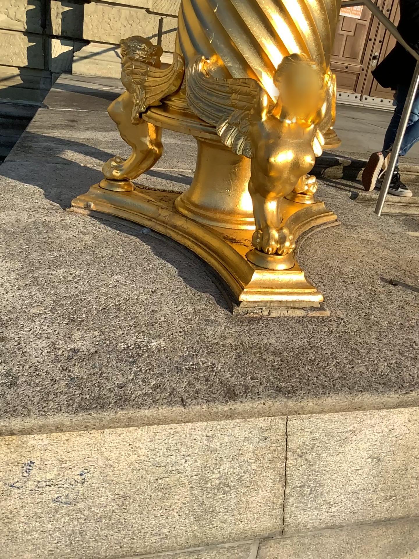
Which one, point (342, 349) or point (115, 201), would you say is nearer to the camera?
point (342, 349)

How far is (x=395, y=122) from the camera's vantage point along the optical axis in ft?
9.29

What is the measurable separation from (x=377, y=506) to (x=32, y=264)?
1.04 meters

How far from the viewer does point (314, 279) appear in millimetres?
1172

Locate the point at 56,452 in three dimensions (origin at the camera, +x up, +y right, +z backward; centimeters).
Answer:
(-33, -28, -85)

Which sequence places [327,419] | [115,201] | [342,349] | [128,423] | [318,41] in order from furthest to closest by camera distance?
[115,201], [318,41], [327,419], [342,349], [128,423]

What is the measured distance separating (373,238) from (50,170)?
4.10 ft

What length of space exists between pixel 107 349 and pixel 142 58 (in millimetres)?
888

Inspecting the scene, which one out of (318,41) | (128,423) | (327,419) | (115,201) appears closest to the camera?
(128,423)

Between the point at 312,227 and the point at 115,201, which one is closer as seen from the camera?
the point at 115,201

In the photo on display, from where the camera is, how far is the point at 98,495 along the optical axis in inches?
36.3

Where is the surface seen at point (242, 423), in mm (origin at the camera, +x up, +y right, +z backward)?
(-298, 67, -921)

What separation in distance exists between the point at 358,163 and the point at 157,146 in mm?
2343

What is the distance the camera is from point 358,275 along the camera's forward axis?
1234 millimetres

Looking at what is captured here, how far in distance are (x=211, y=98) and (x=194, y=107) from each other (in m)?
0.05

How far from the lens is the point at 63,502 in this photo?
0.91 meters

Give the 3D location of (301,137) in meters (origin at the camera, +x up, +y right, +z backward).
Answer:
(0.28, 0.19, -0.96)

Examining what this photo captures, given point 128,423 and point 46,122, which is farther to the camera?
point 46,122

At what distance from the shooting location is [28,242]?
1.16 meters

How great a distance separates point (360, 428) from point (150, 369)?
536 mm

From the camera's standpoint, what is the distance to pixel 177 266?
1.13 m

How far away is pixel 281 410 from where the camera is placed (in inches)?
29.7

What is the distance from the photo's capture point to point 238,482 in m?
1.01
